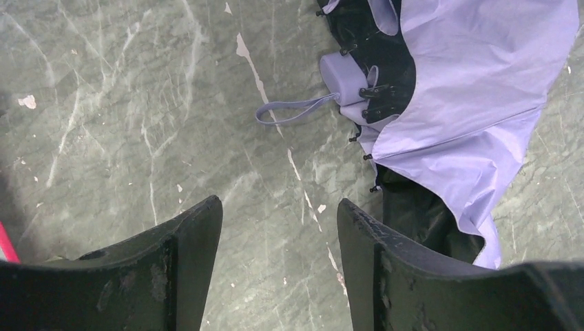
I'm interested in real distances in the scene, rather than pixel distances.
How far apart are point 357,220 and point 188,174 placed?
0.619 feet

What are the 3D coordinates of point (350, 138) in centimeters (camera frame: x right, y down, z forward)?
(5.7, -2.8, 28.6)

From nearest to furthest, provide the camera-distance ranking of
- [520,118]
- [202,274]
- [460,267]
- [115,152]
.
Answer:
[460,267] → [202,274] → [520,118] → [115,152]

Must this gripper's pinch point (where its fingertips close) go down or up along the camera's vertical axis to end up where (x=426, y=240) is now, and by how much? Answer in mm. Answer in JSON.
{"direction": "down", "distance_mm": 38}

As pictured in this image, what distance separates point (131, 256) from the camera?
7.4 cm

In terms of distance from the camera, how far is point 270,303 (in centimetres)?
27.1

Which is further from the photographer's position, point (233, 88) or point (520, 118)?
point (233, 88)

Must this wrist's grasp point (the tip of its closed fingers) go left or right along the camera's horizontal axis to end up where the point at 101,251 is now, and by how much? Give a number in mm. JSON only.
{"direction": "left", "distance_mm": 47}

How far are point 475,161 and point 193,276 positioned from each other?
0.674ft

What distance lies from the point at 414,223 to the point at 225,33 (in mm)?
227

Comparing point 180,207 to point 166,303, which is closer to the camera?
point 166,303

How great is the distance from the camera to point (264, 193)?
0.271 m

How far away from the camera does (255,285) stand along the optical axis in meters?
0.268

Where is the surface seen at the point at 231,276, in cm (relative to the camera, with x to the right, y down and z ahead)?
(-5.3, 9.7, 26.5)

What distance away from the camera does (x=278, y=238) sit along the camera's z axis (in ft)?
0.895

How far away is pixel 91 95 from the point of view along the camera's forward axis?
0.804 feet

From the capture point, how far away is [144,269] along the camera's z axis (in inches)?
2.77

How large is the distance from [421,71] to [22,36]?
0.304 m

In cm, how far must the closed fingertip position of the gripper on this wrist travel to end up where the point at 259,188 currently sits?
12.3

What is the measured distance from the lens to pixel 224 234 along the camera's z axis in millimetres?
264

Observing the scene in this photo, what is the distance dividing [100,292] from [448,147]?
22.4cm

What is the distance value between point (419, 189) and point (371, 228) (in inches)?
5.89

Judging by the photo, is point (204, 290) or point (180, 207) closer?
point (204, 290)

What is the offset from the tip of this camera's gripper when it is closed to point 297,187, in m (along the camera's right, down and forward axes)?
(0.012, 0.002, 0.127)

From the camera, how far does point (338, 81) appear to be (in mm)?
250

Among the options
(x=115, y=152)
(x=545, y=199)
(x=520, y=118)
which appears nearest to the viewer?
(x=520, y=118)

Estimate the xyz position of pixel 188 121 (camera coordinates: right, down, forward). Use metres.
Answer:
(-0.090, -0.040, 0.259)
